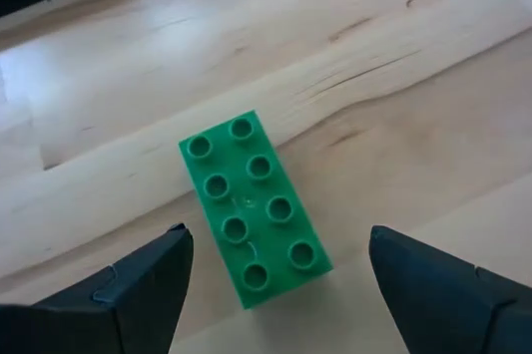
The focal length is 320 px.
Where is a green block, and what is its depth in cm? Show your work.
Pixel: (271, 249)
Edges: (215, 125), (289, 289)
Span in pixels = √((289 − 215)² + (289 − 125)²) = 180 px
Actual span ≈ 6.2 cm
Depth = focal length × actual span / span in pixels = 320 × 6.2 / 180 = 11.0 cm
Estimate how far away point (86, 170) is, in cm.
13.7
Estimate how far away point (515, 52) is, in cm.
13.9
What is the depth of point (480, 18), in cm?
14.6
